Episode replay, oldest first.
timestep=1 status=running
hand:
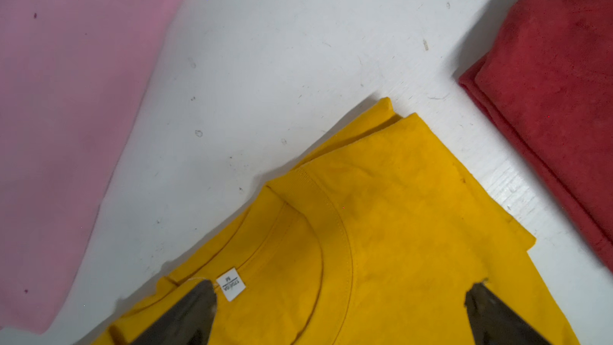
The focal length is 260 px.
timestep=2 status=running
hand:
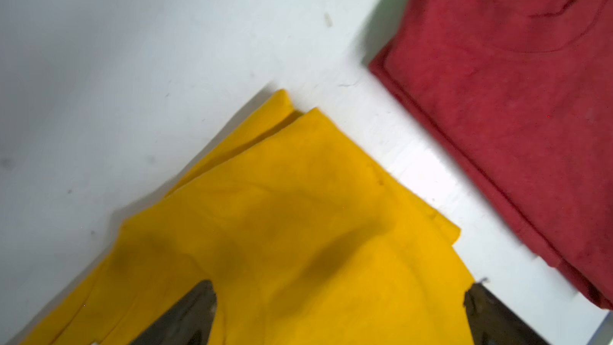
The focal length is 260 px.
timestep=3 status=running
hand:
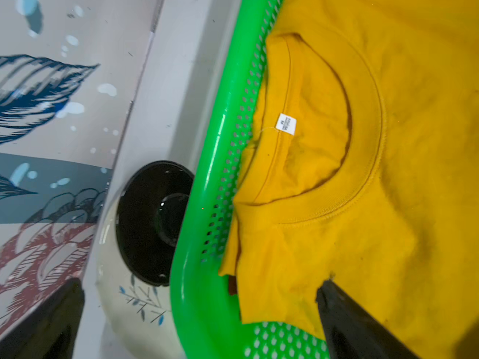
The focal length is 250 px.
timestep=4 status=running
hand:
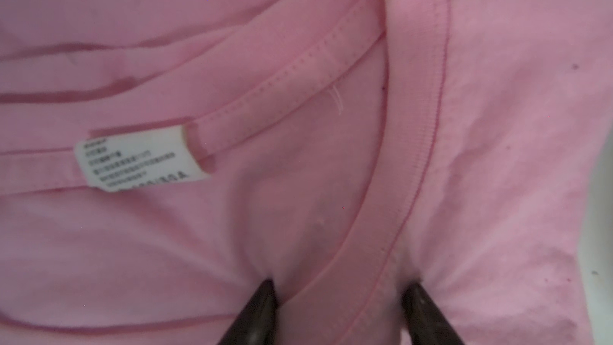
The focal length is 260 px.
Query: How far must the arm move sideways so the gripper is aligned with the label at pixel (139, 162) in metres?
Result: 0.063 left
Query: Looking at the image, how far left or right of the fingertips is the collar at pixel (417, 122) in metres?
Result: 0.023 right
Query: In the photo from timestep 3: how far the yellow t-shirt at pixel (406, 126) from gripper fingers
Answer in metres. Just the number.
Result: 0.188
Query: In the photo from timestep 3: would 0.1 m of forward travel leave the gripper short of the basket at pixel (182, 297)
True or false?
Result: False.
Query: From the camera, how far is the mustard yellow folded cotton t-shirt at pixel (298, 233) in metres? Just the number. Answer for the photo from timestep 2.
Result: 0.135
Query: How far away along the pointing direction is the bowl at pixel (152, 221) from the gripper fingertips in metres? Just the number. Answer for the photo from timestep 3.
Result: 0.156
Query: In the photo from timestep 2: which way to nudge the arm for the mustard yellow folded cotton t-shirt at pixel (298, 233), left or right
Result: left
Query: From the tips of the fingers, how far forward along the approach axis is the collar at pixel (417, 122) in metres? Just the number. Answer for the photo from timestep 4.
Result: 0.013
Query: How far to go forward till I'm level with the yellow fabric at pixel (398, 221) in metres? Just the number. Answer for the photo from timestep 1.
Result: 0.066
